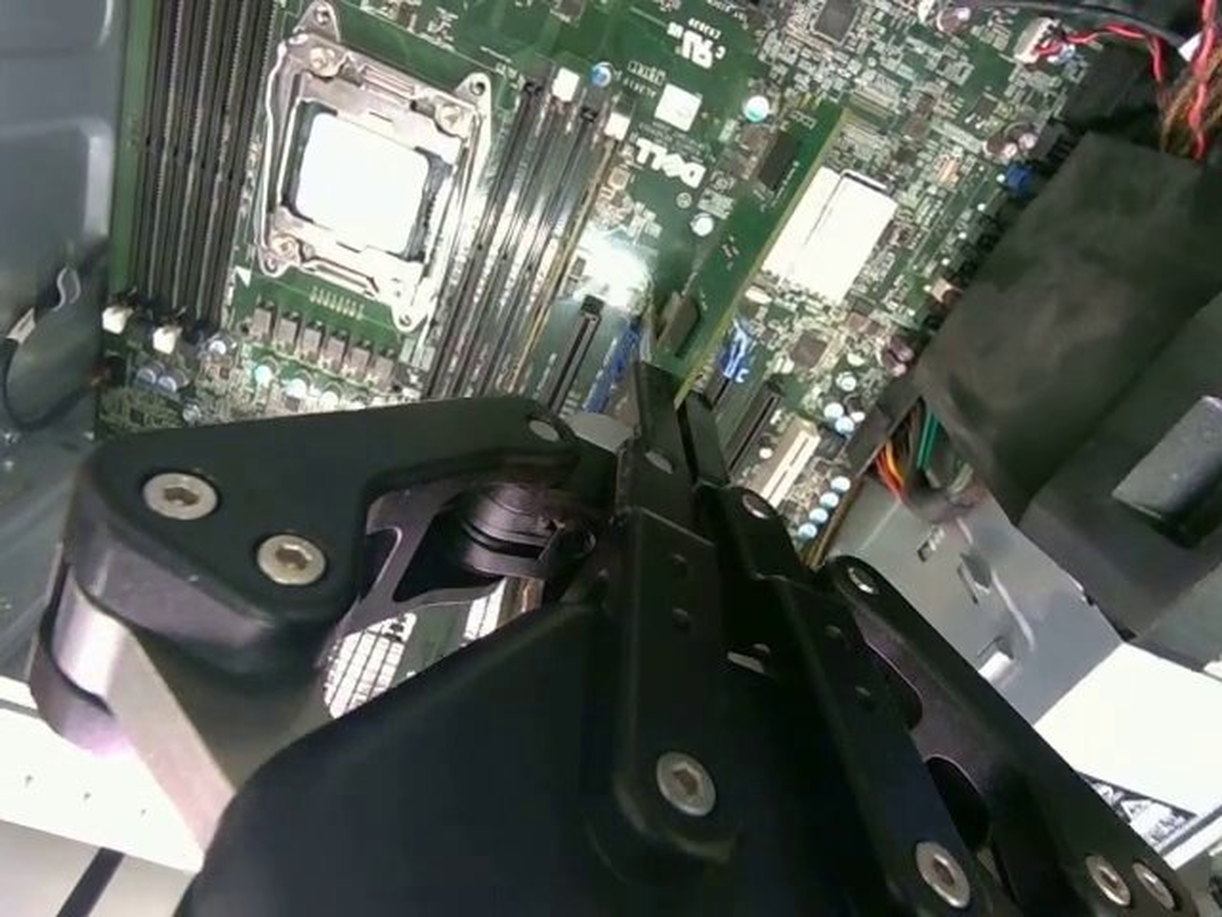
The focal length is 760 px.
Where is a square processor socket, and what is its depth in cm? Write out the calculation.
Pixel: (375, 153)
Opposite edges: (317, 275), (398, 71)
Span in the image = √((398 − 317)² + (275 − 71)²) = 219 px
Actual span ≈ 8.3 cm
Distance from the camera = focal length × actual span ÷ span in the image = 760 × 8.3 ÷ 219 = 28.8 cm
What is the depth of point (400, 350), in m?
0.32
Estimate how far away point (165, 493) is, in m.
0.07
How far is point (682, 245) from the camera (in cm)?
28.7
